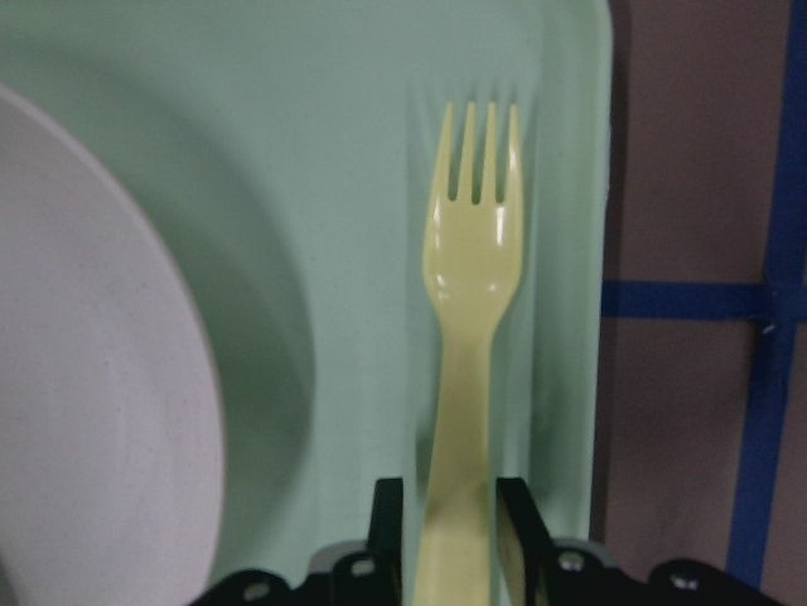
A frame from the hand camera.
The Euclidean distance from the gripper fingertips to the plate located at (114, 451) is 4.0 in.
